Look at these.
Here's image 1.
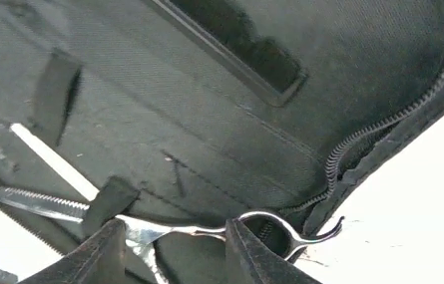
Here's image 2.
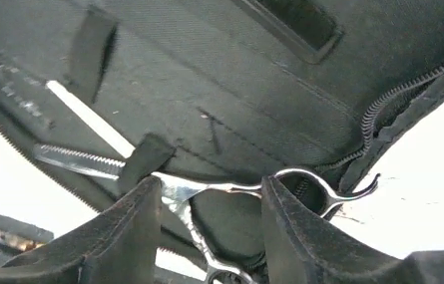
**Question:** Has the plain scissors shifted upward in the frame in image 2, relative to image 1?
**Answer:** yes

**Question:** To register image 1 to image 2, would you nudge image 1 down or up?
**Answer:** up

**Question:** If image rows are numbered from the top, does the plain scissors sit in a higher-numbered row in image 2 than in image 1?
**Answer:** no

